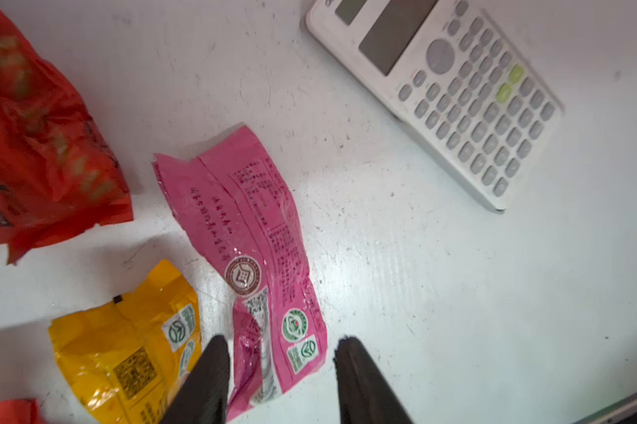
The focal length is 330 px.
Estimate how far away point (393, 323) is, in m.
0.210
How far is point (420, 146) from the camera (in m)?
0.201
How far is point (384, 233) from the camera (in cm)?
20.2
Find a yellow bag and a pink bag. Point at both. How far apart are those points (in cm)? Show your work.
Yellow bag: at (126, 347), depth ≈ 12.7 cm
Pink bag: at (230, 201), depth ≈ 14.5 cm
Gap across the image ≈ 6.4 cm
Depth gap = 14.5 - 12.7 = 1.8 cm
Distance = sqrt(gap across the image^2 + depth gap^2) = sqrt(6.4^2 + 1.8^2) = 6.6 cm
